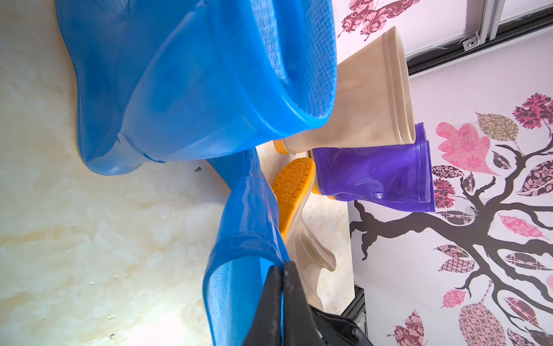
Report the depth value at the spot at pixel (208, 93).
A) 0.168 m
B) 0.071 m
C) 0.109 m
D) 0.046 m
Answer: B)
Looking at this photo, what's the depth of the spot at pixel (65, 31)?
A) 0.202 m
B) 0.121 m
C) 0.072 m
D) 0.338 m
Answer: A)
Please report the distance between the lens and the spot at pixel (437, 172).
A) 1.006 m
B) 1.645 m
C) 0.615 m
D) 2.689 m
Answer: C)
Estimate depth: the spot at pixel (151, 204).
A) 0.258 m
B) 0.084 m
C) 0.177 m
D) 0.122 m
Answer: A)
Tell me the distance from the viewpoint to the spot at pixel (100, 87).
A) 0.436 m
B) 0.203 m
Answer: B)
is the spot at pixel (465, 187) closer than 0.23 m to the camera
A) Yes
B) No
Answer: B)
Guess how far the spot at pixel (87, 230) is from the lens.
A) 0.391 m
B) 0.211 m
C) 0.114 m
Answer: B)
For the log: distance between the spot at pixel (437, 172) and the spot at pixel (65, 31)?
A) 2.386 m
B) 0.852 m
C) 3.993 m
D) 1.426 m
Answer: B)
